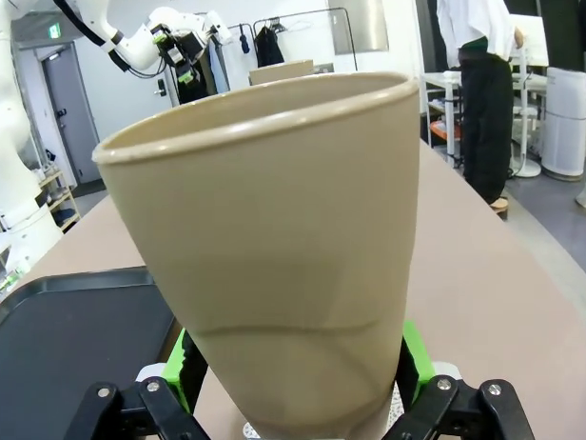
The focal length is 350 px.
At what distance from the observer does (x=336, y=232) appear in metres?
0.07

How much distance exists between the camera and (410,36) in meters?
3.31

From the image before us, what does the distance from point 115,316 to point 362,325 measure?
0.25m

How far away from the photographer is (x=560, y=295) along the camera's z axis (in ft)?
0.63

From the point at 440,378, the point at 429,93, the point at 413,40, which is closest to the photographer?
the point at 440,378

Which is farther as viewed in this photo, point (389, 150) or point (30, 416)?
point (30, 416)

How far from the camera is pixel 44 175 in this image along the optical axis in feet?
8.29

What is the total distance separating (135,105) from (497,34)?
371.7cm

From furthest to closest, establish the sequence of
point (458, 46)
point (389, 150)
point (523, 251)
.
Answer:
point (458, 46)
point (523, 251)
point (389, 150)

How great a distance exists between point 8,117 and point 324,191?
28.22 inches

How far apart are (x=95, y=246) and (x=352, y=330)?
0.43 meters

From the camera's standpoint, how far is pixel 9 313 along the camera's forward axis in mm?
287

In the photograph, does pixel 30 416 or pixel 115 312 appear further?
pixel 115 312

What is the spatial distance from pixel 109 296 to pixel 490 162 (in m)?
1.97

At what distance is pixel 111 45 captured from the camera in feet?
2.20

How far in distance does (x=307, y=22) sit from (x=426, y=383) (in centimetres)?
385.7

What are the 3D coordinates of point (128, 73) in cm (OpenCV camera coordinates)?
(-191.6, -172.2, 348.7)

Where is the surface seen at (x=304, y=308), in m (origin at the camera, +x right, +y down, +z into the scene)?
(0.003, 0.019, 0.074)

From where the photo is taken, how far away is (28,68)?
11.258 ft

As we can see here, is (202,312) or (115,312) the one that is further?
(115,312)

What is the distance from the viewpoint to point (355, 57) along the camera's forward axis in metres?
3.43

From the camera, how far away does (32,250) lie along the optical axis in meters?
0.55

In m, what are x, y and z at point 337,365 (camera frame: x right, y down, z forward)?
(0.012, 0.039, 0.086)
